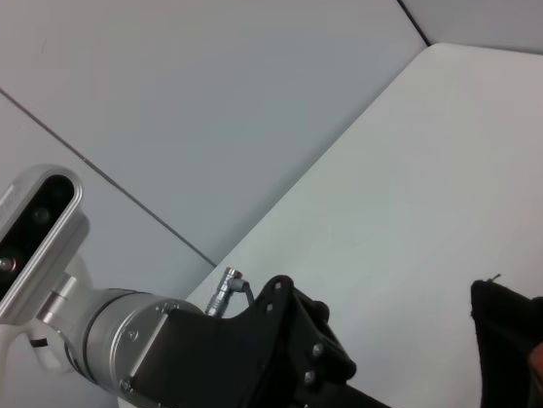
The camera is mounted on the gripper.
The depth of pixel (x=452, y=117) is 25.0 in.
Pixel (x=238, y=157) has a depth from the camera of 29.4 in.
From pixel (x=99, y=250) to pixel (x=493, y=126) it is 18.4 in.
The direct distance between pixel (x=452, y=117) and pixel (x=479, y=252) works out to 7.8 in.
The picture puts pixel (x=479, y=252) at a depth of 19.3 in.
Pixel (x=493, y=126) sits 22.9 in from the camera.
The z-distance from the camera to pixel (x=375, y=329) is 20.1 in.
